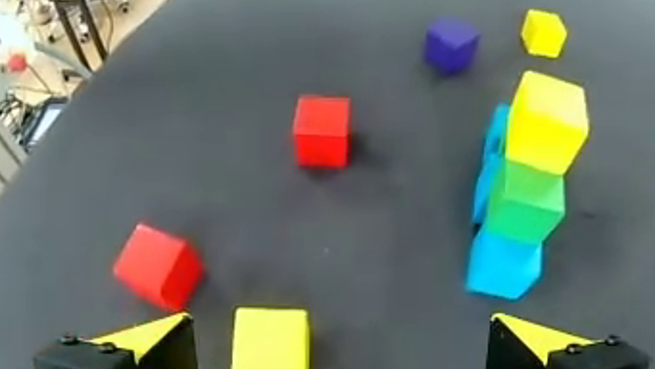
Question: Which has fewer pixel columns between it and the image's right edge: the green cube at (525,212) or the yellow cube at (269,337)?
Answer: the green cube

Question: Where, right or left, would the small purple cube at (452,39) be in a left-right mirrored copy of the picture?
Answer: left

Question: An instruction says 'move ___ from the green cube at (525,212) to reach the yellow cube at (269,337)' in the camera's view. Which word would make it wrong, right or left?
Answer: right

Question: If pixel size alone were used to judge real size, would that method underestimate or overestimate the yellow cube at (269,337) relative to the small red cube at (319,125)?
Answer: overestimate

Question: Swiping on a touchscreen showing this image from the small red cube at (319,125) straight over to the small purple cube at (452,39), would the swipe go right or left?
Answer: right

